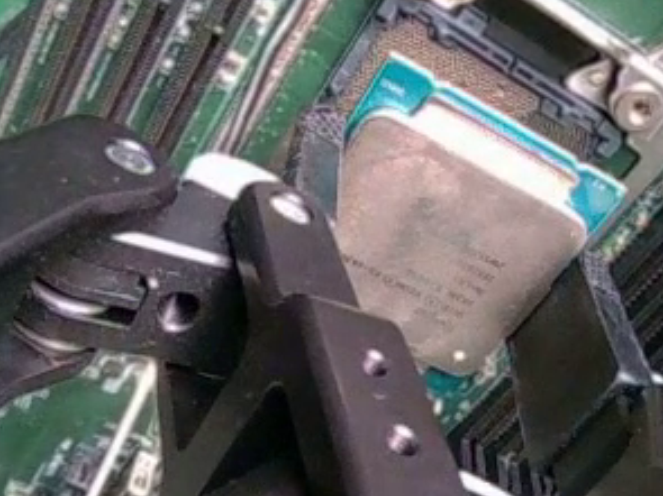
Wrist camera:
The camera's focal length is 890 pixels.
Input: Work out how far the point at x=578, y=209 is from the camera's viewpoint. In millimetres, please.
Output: 151
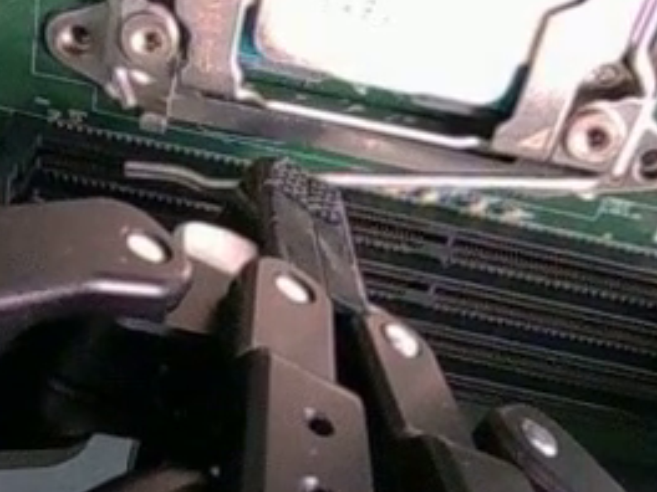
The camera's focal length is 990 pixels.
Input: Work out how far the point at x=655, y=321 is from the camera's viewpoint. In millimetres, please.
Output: 177
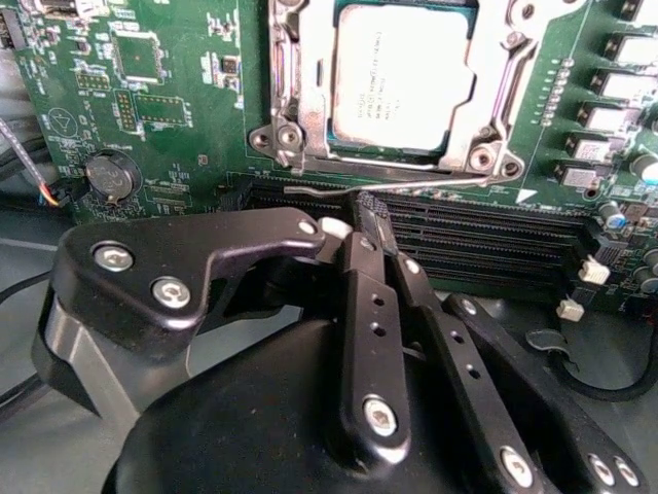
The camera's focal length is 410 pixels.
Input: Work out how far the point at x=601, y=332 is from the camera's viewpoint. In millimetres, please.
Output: 173
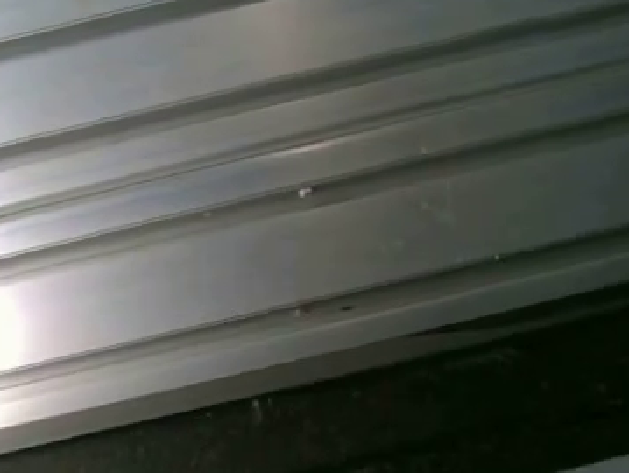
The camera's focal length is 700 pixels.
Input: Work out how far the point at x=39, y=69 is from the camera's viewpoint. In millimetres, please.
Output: 253
